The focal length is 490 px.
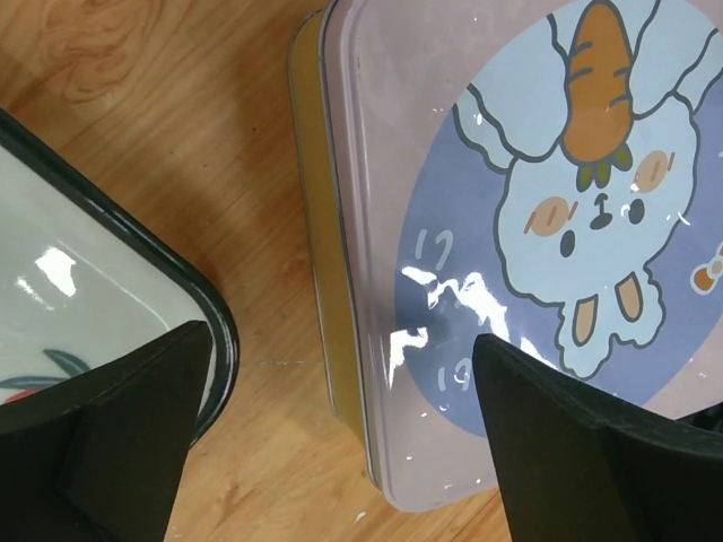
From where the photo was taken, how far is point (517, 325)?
17.4 cm

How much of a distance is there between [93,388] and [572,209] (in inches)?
5.91

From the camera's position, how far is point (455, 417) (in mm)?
176

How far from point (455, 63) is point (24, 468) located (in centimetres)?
12.6

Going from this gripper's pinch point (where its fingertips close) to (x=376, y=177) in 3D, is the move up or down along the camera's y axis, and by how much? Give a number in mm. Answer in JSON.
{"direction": "up", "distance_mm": 45}

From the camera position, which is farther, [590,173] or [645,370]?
[645,370]

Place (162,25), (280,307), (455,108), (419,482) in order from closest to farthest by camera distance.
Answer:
(455,108) < (162,25) < (419,482) < (280,307)

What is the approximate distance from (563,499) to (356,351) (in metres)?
0.082

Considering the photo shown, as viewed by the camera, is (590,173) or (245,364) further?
(245,364)

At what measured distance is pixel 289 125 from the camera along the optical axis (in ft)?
0.604

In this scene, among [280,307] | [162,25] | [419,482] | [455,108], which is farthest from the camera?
[280,307]

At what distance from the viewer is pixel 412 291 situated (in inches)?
5.91

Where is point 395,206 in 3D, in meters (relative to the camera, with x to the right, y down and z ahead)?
(0.009, -0.018, 0.137)

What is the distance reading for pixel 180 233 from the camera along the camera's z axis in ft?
0.581

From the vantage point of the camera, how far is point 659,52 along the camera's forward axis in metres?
0.159

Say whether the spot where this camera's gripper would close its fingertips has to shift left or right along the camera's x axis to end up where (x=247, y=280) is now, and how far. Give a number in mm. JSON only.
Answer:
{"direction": "left", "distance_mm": 38}

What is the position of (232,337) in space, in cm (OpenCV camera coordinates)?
(-4.8, 2.4, 17.7)

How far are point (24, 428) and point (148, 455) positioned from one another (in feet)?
0.135

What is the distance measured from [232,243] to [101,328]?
56mm

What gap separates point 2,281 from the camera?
0.154m

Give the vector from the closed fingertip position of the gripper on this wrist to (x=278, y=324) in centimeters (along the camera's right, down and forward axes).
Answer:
(-2.8, 0.2, 5.4)

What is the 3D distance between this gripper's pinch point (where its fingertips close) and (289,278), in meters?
0.058

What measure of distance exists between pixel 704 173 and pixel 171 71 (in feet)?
0.644

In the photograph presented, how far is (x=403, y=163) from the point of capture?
5.25 inches

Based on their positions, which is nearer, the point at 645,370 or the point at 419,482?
the point at 419,482

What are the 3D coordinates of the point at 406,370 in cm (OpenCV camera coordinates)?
(1.4, 3.3, 15.9)

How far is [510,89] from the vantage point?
0.140 meters
